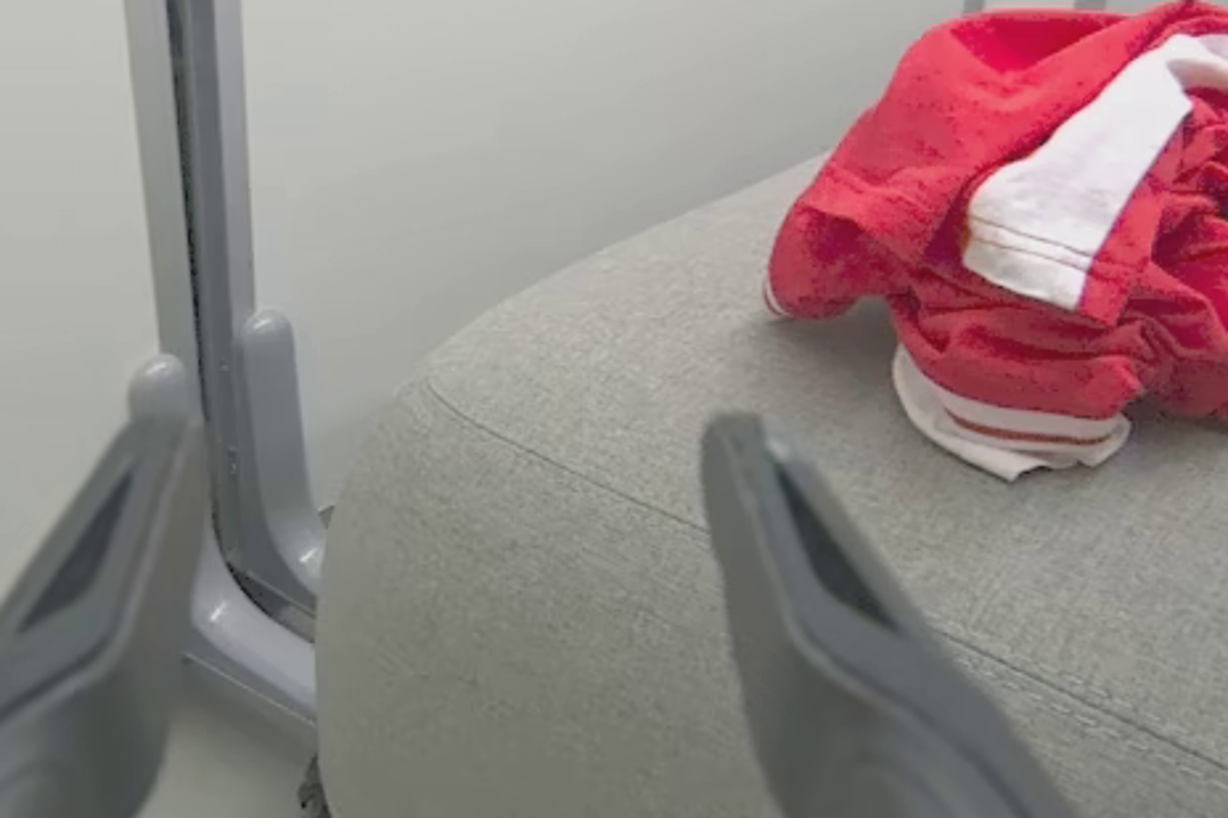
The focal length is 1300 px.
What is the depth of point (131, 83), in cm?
67.2
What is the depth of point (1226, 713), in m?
0.331
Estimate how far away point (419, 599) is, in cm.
49.4
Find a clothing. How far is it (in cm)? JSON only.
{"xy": [1173, 210], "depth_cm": 38.5}
